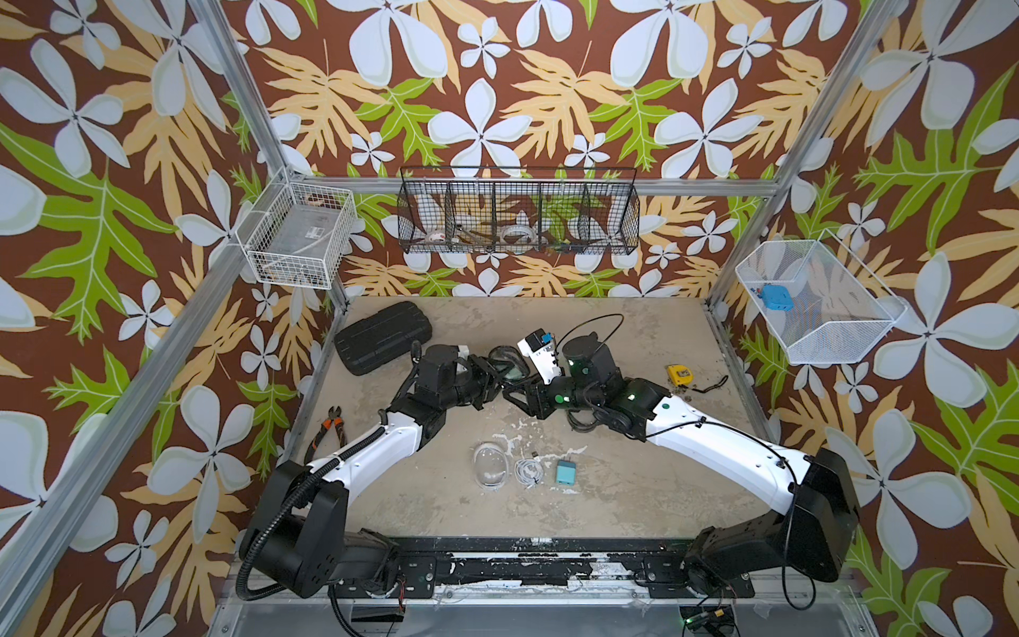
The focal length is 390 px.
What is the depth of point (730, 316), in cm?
120.7
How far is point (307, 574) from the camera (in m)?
0.414
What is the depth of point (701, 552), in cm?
64.6
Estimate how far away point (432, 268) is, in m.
1.178
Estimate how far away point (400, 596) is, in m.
0.733
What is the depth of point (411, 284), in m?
1.232
